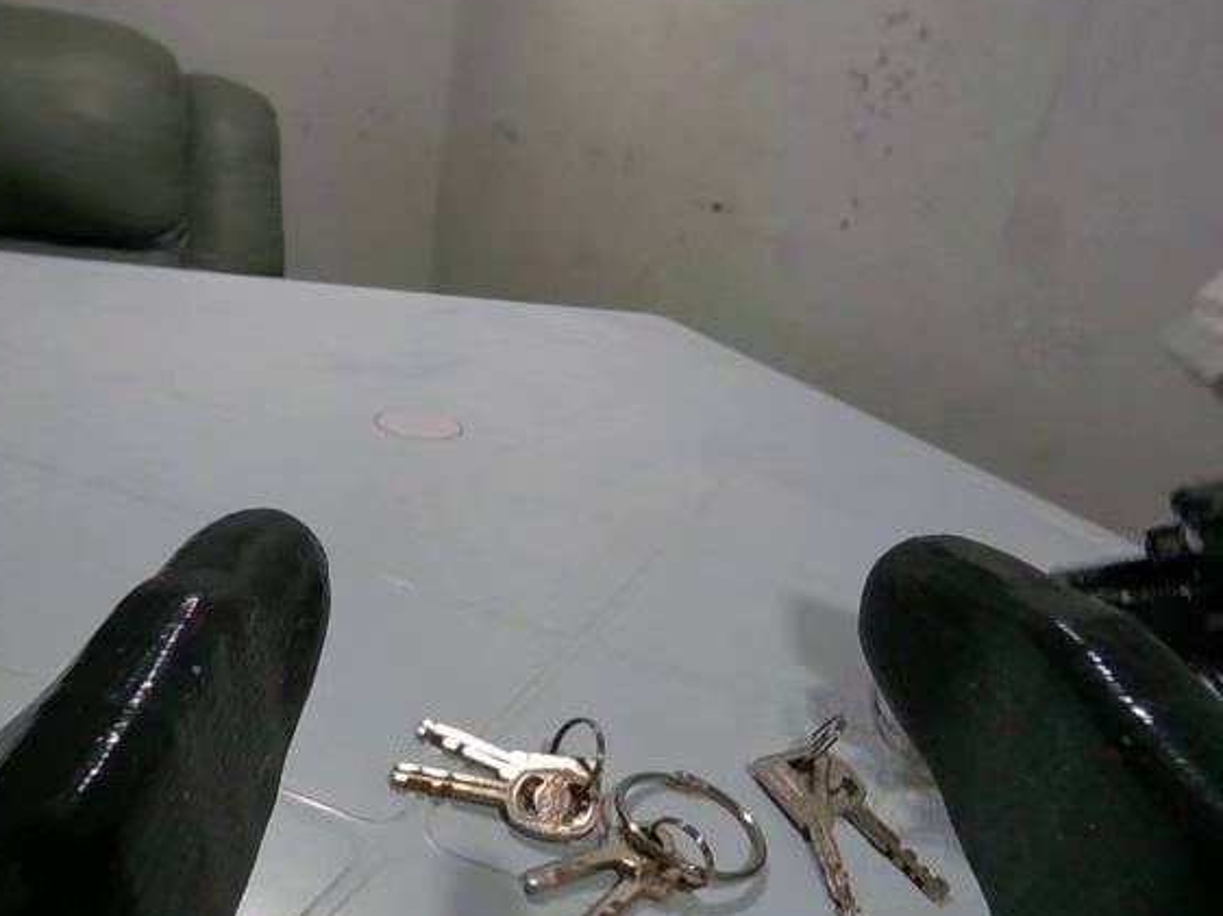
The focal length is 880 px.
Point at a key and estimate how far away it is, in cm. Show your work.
Location: (843, 790)
Endpoints: (832, 777), (935, 901)
Span in the image = sqrt((935 - 832)^2 + (901 - 777)^2) = 161 px
True span: about 4.2 cm
Depth = focal length * true span / span in the image = 880 * 4.2 / 161 = 23.0 cm
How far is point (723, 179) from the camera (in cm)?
100.6
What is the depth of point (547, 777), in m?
0.238
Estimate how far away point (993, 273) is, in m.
0.764
